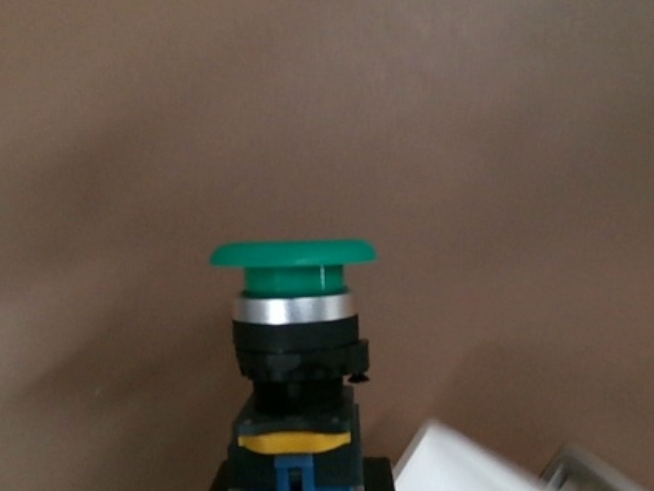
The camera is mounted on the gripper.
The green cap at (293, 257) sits 5 inches from the camera.
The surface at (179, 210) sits 14 inches from the camera.
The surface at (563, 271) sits 14 inches from the camera.
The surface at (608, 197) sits 14 inches from the camera.
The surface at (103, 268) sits 14 inches from the camera.
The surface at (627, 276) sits 15 inches from the camera.
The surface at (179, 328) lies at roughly 14 inches from the camera.
